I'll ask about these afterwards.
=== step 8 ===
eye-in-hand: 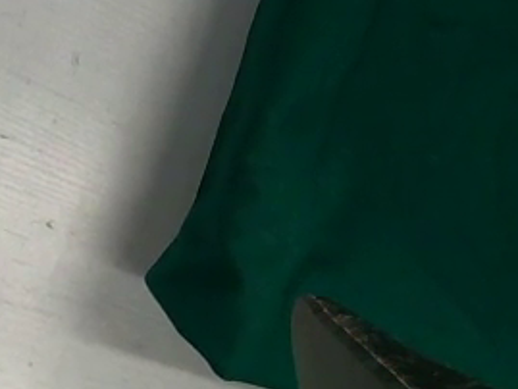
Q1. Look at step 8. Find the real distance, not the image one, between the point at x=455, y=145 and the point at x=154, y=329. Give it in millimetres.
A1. Measured in 3D, the distance from the point at x=455, y=145 to the point at x=154, y=329 is 184 millimetres.

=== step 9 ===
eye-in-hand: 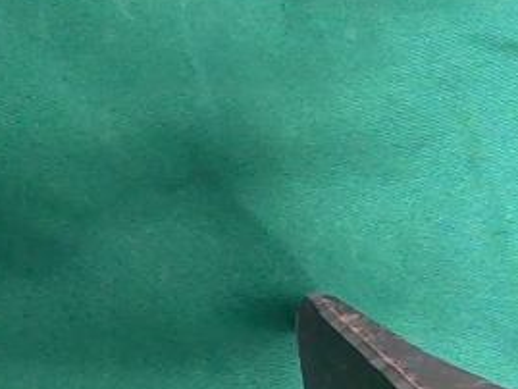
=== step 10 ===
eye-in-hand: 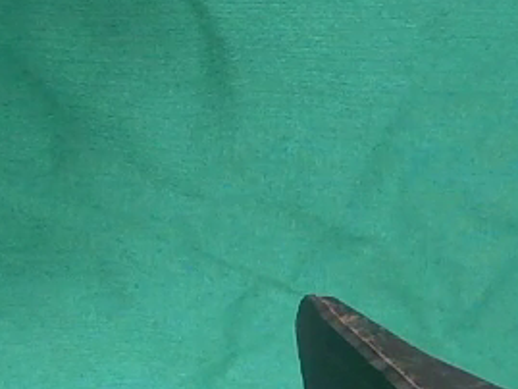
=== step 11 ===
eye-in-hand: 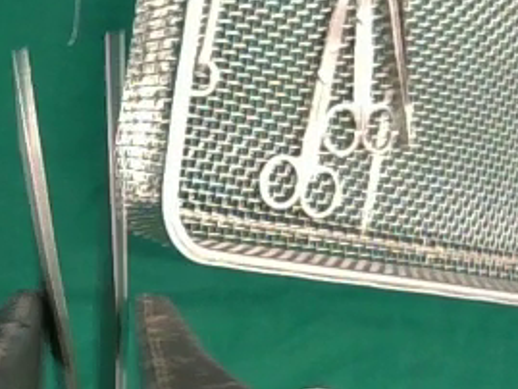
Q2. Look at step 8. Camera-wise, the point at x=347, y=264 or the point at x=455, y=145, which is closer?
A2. From the camera's viewpoint, the closer of the point at x=347, y=264 and the point at x=455, y=145 is the point at x=347, y=264.

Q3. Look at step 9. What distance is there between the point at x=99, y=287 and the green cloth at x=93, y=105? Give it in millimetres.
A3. The green cloth at x=93, y=105 lies at a distance from the point at x=99, y=287 of about 37 millimetres.

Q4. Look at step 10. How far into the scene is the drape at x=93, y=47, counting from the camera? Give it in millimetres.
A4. The camera is separated from the drape at x=93, y=47 by 199 millimetres.

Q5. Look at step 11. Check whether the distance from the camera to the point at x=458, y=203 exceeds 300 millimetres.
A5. Yes.

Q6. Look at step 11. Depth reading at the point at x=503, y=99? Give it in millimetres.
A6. The point at x=503, y=99 has a depth from the camera of 502 millimetres.

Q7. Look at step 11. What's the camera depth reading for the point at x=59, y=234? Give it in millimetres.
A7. The point at x=59, y=234 lies at roughly 341 millimetres from the camera.

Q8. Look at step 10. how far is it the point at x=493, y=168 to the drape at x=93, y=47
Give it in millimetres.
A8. The 3D distance between the point at x=493, y=168 and the drape at x=93, y=47 comes to 132 millimetres.

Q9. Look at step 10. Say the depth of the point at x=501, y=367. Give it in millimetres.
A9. Looking through the camera, the point at x=501, y=367 is about 291 millimetres away.

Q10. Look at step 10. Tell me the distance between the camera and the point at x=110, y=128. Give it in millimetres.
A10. The point at x=110, y=128 is at a depth of 209 millimetres.

